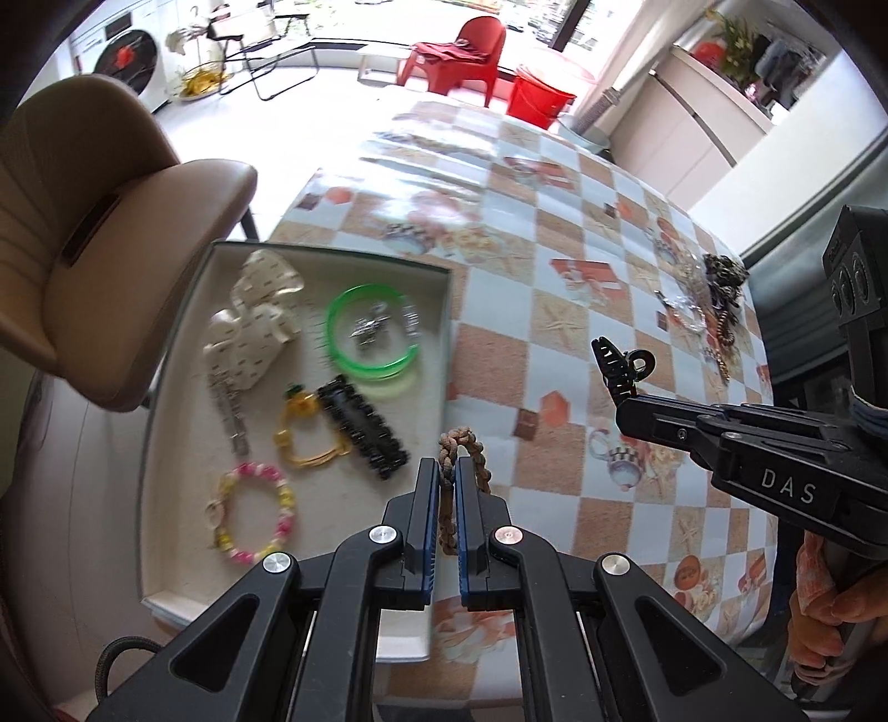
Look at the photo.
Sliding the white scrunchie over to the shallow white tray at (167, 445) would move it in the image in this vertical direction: down.
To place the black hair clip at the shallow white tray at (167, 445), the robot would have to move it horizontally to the left in the image.
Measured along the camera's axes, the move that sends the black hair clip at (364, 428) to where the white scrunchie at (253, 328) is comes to 7.4 cm to the left, 6.9 cm up and 2.8 cm back.
